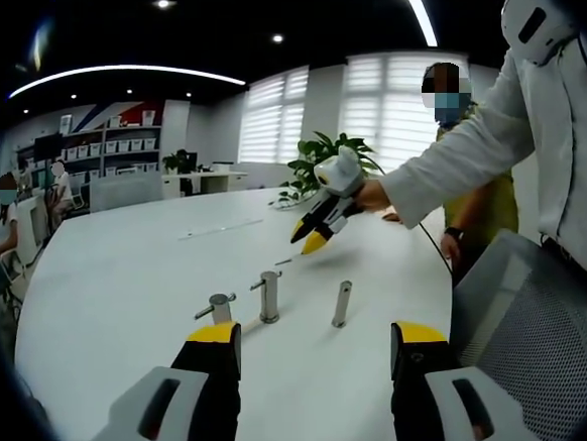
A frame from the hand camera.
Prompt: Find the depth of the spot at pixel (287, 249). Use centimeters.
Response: I'd estimate 47.5 centimeters.

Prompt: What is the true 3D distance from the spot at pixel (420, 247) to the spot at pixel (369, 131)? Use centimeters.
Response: ~225.6 centimeters

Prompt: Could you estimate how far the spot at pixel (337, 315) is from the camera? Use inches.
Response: 9.3 inches.

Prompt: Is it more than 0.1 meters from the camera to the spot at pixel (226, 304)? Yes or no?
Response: Yes.

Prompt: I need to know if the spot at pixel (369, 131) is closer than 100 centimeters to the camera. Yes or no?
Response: No.

